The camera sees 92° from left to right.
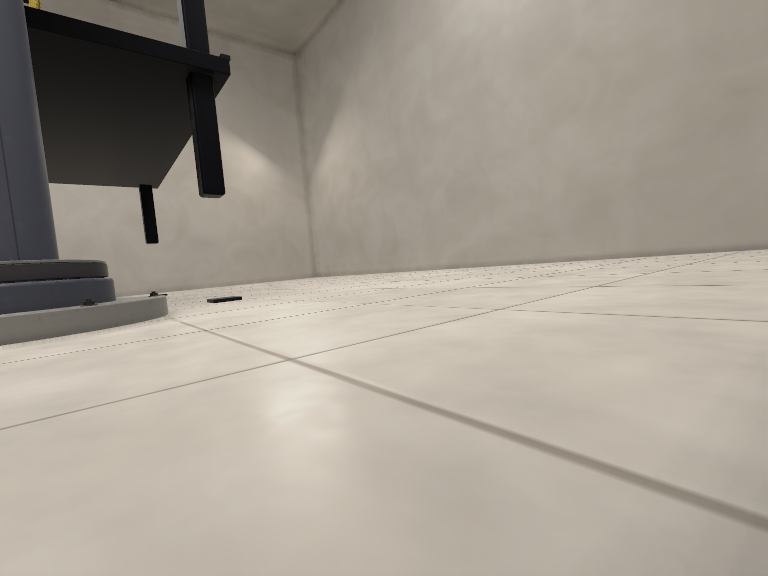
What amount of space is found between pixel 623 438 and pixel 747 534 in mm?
50

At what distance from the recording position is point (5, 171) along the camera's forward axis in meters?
0.72

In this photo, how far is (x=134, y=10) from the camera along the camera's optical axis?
3510 millimetres

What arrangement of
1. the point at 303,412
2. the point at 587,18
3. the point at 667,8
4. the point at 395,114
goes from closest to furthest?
the point at 303,412 → the point at 667,8 → the point at 587,18 → the point at 395,114

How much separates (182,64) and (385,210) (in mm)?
2435

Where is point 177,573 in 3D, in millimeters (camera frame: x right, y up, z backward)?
(-52, -72, -94)

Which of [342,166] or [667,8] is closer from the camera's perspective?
[667,8]

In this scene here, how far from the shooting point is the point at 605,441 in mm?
139

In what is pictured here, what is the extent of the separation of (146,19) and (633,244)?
4584 mm

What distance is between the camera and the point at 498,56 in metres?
2.42

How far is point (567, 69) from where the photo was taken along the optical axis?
6.870 ft

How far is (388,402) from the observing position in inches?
7.78

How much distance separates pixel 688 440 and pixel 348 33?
4.35 metres

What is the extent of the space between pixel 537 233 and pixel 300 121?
11.244 ft

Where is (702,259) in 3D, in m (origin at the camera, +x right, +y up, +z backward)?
(1.060, 0.095, -1.237)

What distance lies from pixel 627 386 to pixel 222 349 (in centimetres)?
35.5

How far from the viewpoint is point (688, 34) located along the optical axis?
1.68 meters

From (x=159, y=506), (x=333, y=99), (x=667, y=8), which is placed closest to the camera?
(x=159, y=506)

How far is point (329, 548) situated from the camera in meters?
0.10

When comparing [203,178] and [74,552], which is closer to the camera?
[74,552]

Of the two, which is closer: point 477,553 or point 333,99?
point 477,553

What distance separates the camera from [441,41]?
2761mm

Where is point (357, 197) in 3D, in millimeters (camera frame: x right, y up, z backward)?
(-271, 926, -3804)
